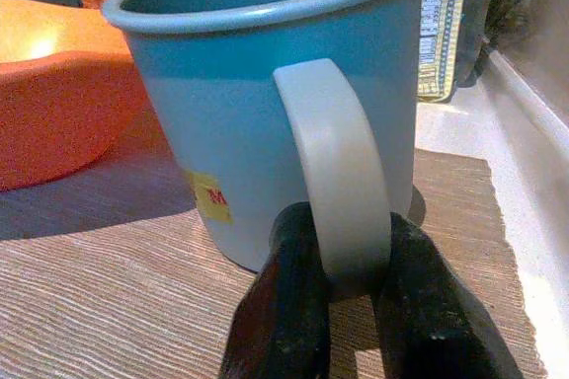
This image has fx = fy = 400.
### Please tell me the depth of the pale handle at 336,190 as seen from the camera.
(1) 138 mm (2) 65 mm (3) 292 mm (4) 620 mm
(2) 65 mm

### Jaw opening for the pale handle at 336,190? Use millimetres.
13 mm.

